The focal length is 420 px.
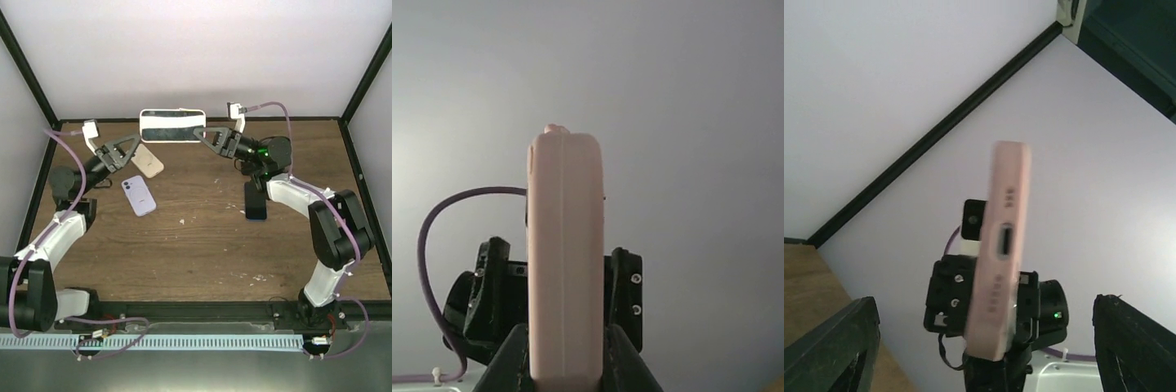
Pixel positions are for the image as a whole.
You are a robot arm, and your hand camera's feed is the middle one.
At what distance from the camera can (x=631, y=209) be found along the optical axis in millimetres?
689

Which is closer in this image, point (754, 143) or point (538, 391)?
point (538, 391)

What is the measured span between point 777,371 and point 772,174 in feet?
1.05

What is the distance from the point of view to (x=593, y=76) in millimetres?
677

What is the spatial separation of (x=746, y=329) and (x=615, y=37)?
0.51m

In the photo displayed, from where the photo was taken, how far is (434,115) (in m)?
0.71

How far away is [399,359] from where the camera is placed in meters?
0.76

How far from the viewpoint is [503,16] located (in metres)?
0.68

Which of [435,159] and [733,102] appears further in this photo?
[435,159]

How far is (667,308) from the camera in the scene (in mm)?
697

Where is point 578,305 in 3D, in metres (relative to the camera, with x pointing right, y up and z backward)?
(-0.002, -0.017, -0.065)

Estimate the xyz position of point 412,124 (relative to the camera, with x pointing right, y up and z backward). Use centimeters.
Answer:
(-30.5, 12.5, -71.6)

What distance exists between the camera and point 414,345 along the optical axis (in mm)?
753

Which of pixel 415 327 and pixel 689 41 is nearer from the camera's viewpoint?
pixel 689 41

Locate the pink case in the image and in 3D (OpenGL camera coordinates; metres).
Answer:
(565, 265), at (-0.004, -0.011, -0.065)

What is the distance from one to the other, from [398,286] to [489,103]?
373 mm

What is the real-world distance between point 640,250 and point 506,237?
0.755 ft

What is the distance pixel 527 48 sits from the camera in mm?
683
